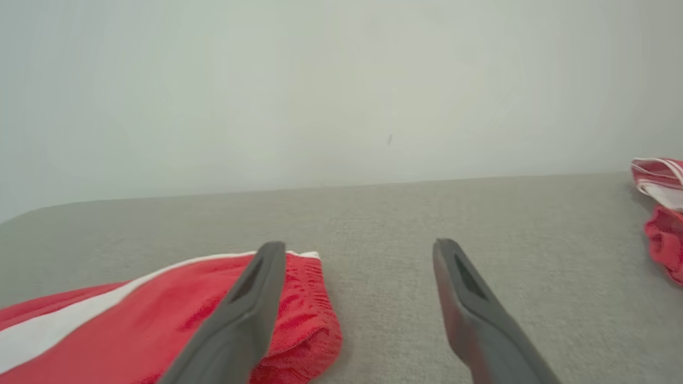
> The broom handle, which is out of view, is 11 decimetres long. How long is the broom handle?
The broom handle is 11 decimetres long.
> Work out how far point (599,43) is from the garment at (77,365). Tell me briefly.
Roughly 57.8 cm in a straight line.
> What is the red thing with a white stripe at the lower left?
It is a piece of red and white fabric, which looks like a garment.
> Next, the distance between point (224,204) and point (489,189). Answer in a sentence.
The distance is about 29.4 cm.
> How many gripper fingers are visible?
Two gripper fingers are visible.
> please estimate depth for the garment at (77,365)
Tell me briefly.
18.6 cm or so.
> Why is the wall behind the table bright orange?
The wall isn't orange; it is a pale, whitish colour.
> Can you measure point (109,154) to point (442,101)? Tell me briefly.
Close to 58.5 cm.
